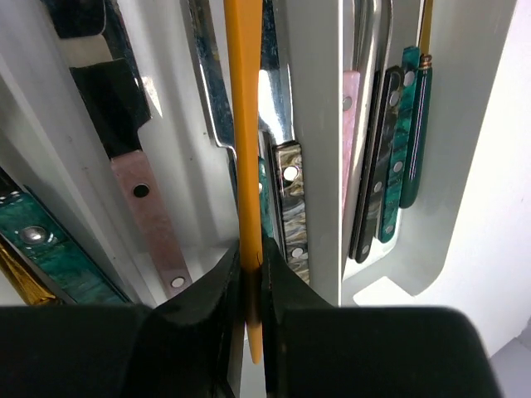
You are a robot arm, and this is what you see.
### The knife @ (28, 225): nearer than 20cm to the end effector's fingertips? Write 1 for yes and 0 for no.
1

